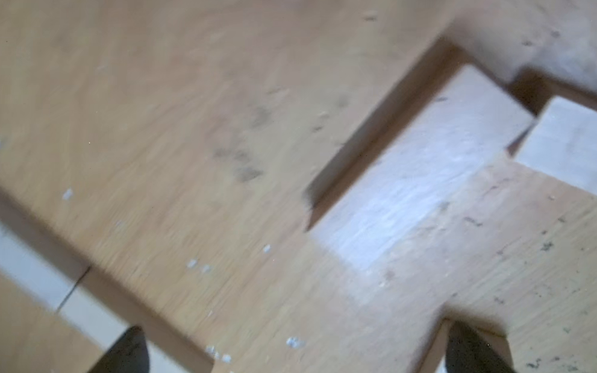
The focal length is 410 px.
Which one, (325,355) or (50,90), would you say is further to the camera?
(325,355)

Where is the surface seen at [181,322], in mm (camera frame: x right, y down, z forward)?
(-65, 68, 236)

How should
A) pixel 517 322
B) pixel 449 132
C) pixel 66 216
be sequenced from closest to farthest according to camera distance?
pixel 449 132 < pixel 517 322 < pixel 66 216

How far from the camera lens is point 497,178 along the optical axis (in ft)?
0.502

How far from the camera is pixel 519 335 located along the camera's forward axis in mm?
191

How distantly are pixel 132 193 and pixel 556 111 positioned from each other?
173mm

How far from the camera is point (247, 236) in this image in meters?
0.193

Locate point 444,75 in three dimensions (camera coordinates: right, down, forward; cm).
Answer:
(4.7, -3.4, 12.8)

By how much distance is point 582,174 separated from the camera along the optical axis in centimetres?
13.0

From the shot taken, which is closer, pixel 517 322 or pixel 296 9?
pixel 296 9

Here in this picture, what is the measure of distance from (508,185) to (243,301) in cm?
13.4

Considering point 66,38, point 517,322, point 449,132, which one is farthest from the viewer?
point 517,322

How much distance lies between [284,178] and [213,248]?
2.18 inches

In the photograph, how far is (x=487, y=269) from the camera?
0.175 m

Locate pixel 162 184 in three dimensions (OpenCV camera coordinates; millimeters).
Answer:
(-62, -2, 186)

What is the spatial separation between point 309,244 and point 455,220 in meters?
0.062

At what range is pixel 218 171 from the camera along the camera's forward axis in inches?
6.93

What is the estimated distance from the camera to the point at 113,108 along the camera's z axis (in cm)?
17.0

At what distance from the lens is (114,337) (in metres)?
0.232

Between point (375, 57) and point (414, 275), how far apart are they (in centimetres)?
9.3

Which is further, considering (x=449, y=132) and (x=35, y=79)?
(x=35, y=79)

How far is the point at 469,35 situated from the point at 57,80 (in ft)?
0.543

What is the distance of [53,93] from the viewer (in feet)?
0.565
